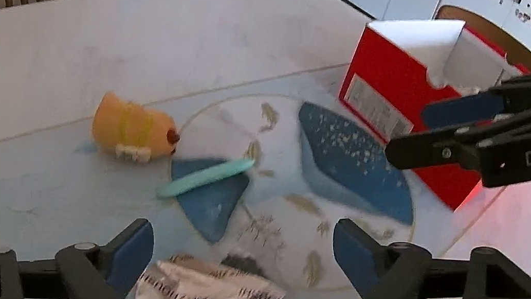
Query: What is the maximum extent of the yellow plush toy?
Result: That's around 7.6 cm.
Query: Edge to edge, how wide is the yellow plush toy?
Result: I'd put it at 4.7 cm.
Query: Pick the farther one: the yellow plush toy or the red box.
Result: My answer is the red box.
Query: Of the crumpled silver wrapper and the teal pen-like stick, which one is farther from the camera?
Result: Probably the teal pen-like stick.
